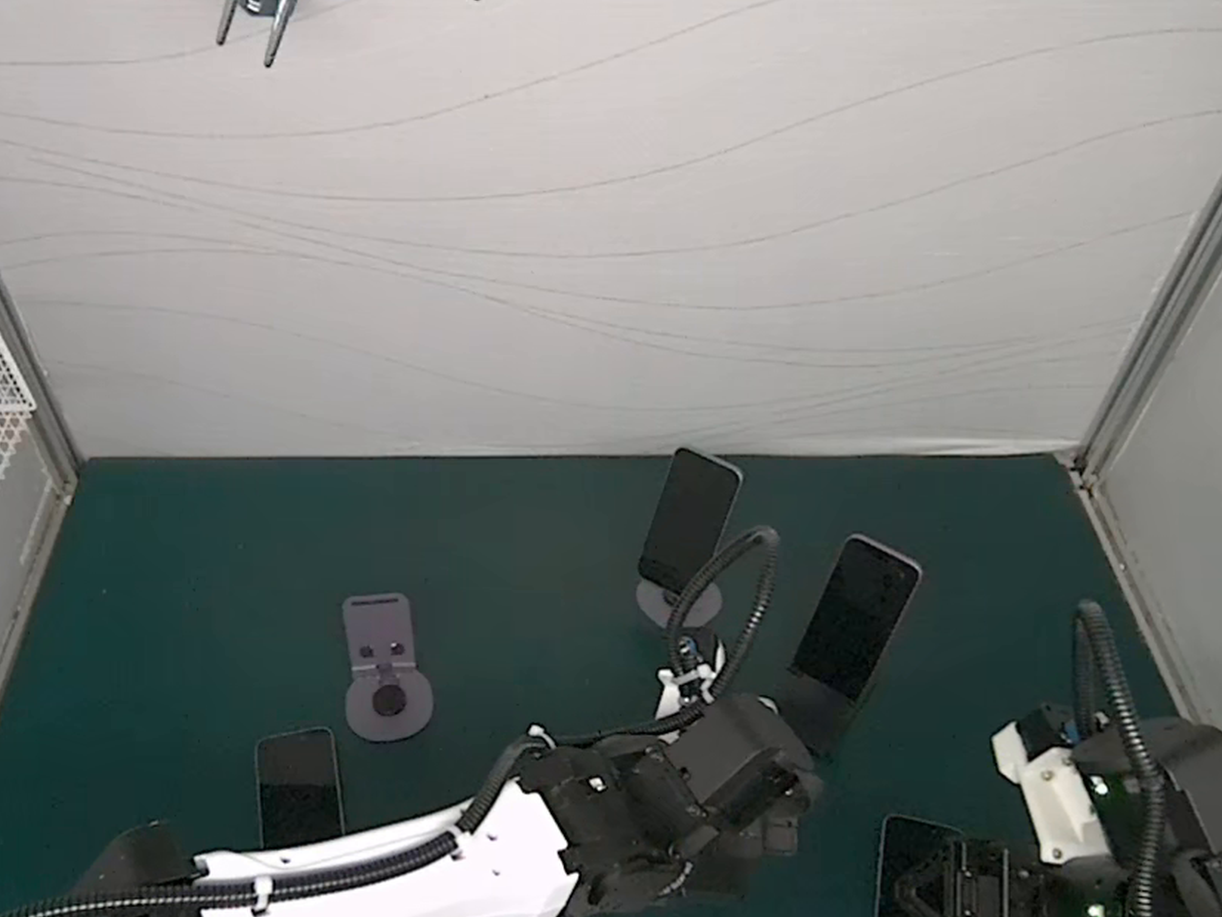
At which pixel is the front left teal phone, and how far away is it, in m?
(912, 902), 0.665 m
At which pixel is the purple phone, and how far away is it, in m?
(848, 642), 0.980 m
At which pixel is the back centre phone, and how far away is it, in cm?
(696, 500), 101.3 cm
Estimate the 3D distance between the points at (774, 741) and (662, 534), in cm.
45.8
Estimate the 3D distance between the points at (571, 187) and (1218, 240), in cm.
62.0
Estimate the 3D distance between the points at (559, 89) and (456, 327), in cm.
27.2
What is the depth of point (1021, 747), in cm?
65.0
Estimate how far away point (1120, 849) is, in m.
0.53
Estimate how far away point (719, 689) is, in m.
0.60
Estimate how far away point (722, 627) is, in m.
1.10
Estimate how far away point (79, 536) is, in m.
1.21
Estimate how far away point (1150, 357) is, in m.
1.15
